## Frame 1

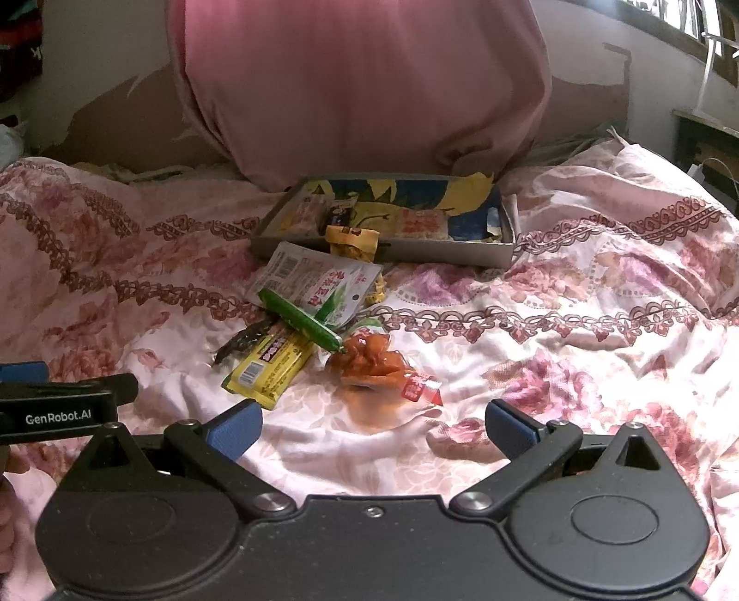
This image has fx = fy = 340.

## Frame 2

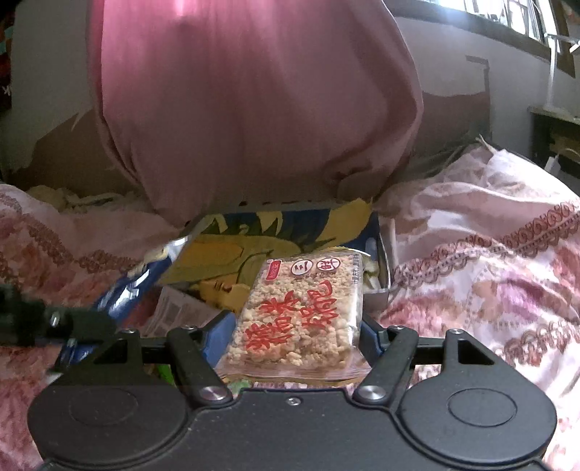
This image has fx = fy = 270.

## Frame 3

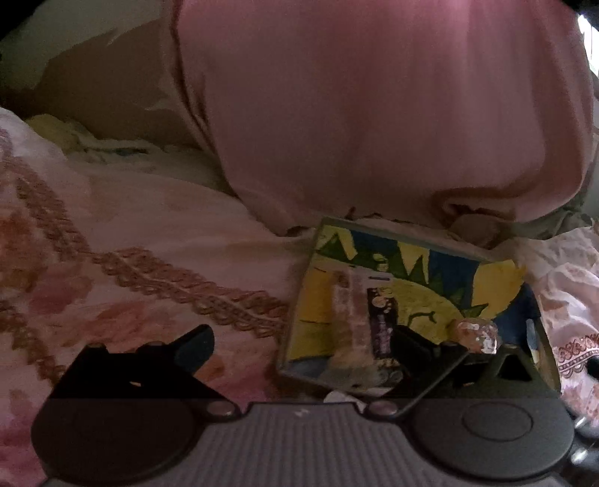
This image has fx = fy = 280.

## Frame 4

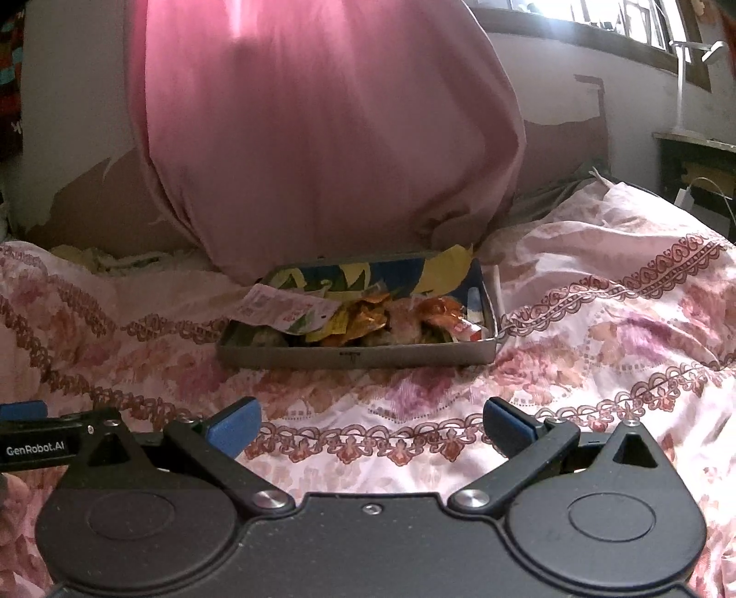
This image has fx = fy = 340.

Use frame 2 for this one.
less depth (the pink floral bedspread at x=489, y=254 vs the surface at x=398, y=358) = The surface at x=398, y=358.
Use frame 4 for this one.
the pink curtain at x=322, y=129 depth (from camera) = 25 in.
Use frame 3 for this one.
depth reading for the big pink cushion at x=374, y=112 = 18 in.
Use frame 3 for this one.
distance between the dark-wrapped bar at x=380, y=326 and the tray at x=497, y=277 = 10 in.
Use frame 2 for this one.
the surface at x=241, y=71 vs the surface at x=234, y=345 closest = The surface at x=234, y=345.
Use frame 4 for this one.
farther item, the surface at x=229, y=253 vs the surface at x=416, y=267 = The surface at x=229, y=253.
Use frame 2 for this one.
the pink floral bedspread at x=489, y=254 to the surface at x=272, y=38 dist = 24 in.
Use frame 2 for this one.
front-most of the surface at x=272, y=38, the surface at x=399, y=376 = The surface at x=399, y=376.
